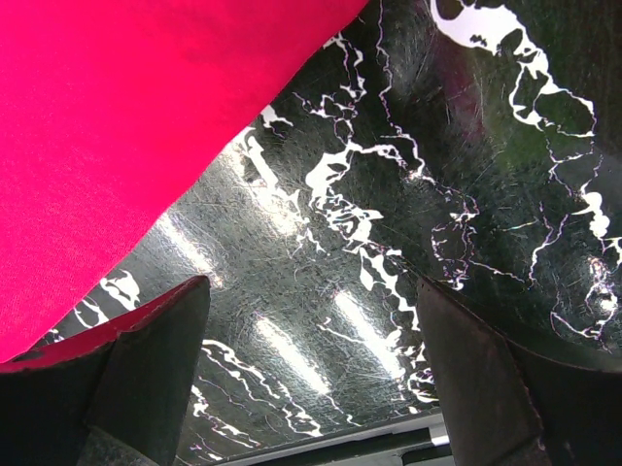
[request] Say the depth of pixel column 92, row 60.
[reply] ~14.7 centimetres
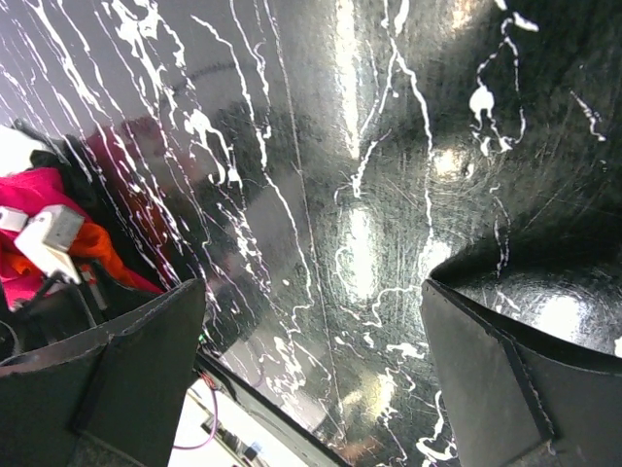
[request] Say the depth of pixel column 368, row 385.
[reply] ~25.0 centimetres
